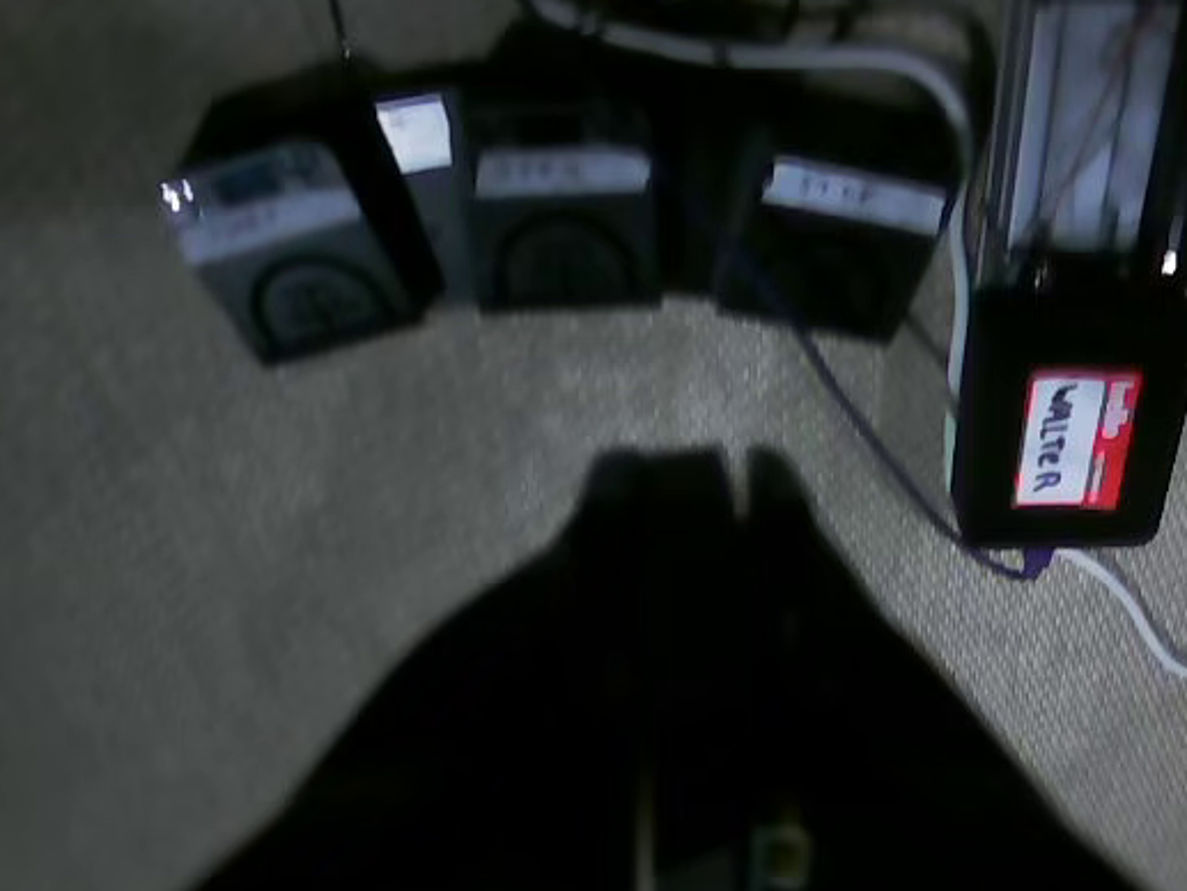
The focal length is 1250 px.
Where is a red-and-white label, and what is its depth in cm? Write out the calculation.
Position in the image: (1077, 430)
Endpoints: (1065, 505), (1088, 367)
Apparent size = sqrt((1088 - 1065)^2 + (505 - 367)^2) = 140 px
Physical size ≈ 6.7 cm
Depth = focal length * physical size / apparent size = 1250 * 6.7 / 140 = 59.8 cm
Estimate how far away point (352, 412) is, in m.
0.694
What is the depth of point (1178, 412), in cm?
57.4
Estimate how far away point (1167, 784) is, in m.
0.849
